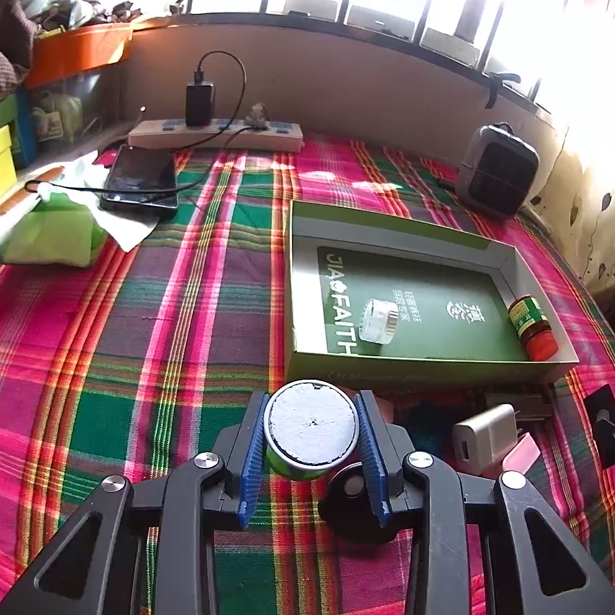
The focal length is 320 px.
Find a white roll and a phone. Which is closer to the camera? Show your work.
White roll: pixel (379, 320), depth ≈ 18.9 cm
Phone: pixel (141, 175), depth ≈ 26.6 cm
Depths: 18.9 < 26.6
Answer: white roll
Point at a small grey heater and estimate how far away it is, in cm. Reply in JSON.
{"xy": [496, 171], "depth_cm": 36.1}
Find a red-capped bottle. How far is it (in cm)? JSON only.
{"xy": [532, 326], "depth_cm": 22.2}
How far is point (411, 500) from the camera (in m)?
0.066
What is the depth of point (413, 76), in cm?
42.6
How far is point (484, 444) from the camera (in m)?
0.147
